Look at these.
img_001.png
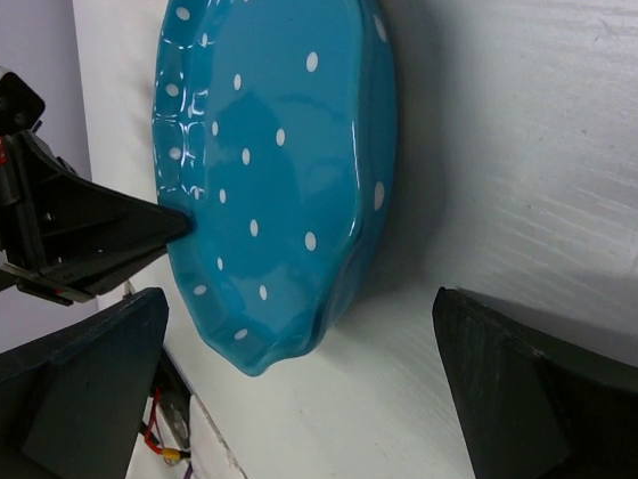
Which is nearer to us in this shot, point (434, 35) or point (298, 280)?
Point (434, 35)
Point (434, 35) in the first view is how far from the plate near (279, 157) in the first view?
8.1 cm
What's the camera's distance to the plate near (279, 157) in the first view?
19.2 cm
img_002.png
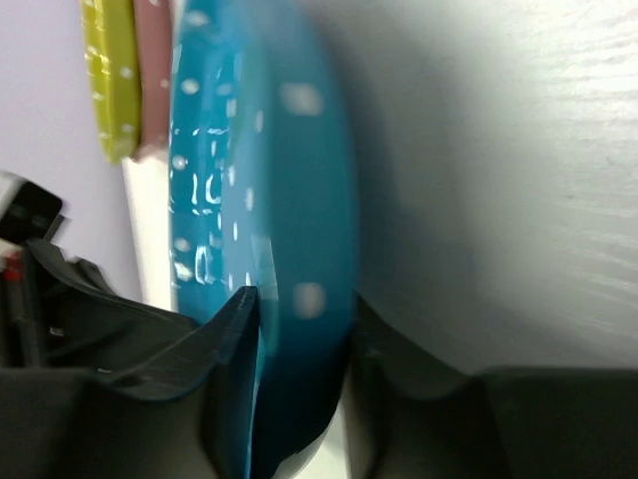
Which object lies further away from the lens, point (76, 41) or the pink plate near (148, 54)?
Point (76, 41)
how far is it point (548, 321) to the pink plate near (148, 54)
28.7 cm
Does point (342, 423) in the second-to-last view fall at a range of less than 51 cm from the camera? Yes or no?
Yes
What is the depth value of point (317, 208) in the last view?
10.6 cm
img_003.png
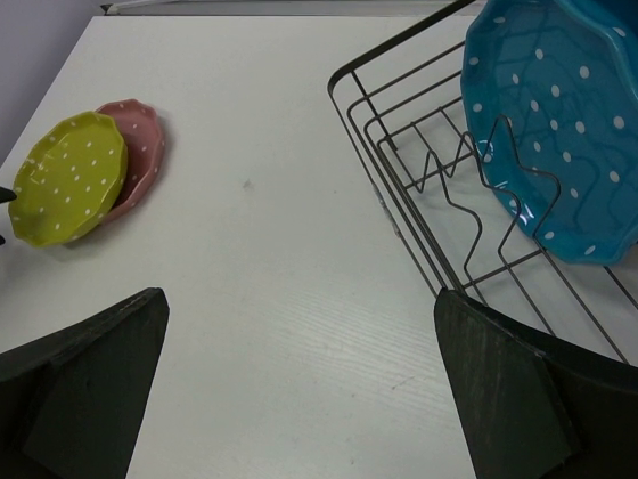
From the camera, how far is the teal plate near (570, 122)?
29.9 cm
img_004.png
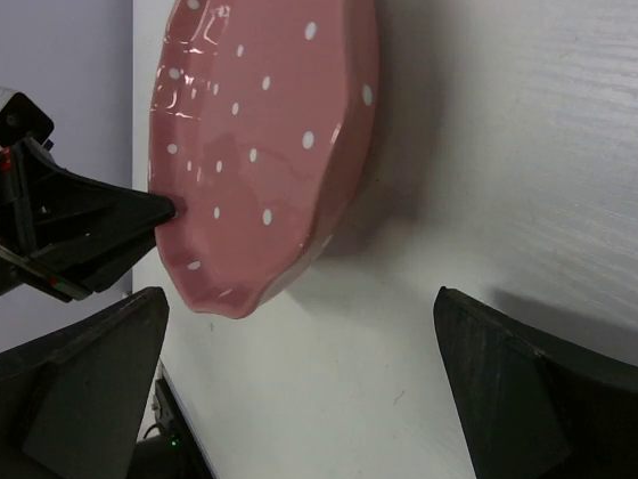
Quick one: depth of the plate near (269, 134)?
20.8 cm
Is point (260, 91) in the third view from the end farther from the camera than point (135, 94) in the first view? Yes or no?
No
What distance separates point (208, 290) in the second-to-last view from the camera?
47.8 cm
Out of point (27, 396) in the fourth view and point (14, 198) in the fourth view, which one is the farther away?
Point (14, 198) in the fourth view
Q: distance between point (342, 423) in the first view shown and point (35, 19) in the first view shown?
58.6 cm
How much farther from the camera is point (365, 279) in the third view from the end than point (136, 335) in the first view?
3.7 cm
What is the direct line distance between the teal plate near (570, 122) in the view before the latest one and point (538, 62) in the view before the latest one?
4.6 cm
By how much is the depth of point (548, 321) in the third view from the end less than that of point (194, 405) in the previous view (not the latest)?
33.2 cm
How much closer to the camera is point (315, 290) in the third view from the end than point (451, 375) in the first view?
3.1 cm
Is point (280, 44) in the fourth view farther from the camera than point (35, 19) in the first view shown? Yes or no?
No
